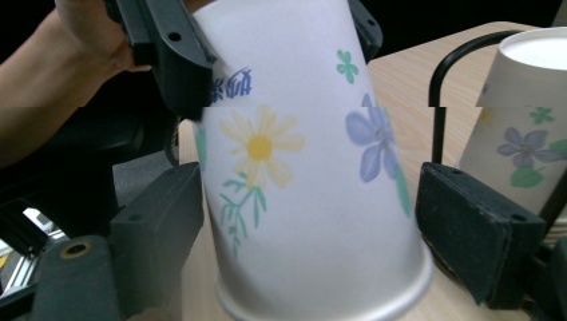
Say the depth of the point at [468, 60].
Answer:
~42.9 centimetres
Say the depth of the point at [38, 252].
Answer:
~122.7 centimetres
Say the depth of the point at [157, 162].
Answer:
~161.5 centimetres
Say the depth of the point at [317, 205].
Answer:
~8.5 centimetres
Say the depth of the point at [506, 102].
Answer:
~14.1 centimetres
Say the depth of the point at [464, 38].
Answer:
~49.9 centimetres
